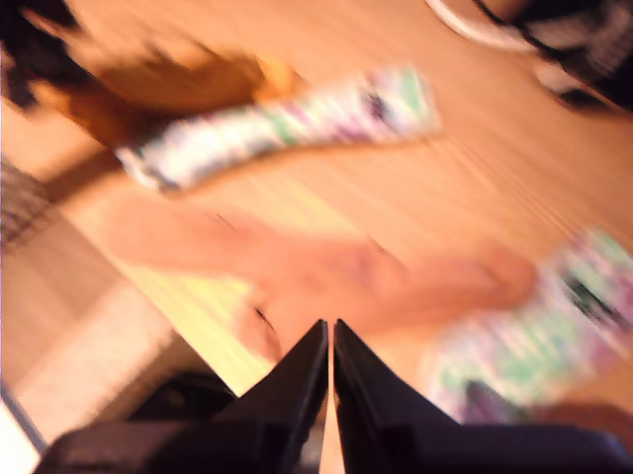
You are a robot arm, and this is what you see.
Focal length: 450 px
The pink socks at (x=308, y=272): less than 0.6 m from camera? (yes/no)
Yes
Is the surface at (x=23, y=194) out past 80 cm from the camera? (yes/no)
Yes
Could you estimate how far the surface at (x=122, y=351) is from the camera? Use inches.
45.8 in
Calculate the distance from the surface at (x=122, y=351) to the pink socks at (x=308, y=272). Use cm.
94.7 cm
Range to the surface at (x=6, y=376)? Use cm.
117.1 cm
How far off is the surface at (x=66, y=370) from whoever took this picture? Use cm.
115.9 cm
